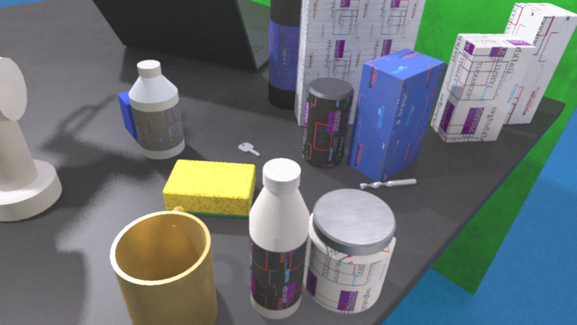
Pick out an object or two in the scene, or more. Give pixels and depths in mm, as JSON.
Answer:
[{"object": "sponge", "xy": [211, 189], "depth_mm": 490}, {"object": "bottle", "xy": [156, 113], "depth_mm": 552}, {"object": "key", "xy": [248, 149], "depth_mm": 624}]

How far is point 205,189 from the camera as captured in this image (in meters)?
0.489

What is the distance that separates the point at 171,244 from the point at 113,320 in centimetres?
9.2

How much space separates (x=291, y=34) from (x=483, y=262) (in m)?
1.011

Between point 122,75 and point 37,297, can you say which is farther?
point 122,75

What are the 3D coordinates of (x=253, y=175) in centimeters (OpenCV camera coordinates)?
(-4.6, 1.7, 51.9)

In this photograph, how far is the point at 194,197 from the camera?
1.589ft

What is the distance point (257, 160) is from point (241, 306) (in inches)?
9.95

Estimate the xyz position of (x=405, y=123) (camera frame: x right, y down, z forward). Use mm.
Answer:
(160, -53, 536)

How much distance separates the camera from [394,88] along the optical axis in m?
0.491

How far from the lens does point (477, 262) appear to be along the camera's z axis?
50.02 inches

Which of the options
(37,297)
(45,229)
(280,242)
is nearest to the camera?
(280,242)

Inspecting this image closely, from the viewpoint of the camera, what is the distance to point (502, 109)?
64.8 cm

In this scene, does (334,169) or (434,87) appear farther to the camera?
(334,169)

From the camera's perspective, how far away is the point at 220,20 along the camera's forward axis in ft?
2.449

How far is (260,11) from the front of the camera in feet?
4.101

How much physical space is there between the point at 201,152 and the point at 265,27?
632mm

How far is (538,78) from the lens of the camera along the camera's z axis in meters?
0.684
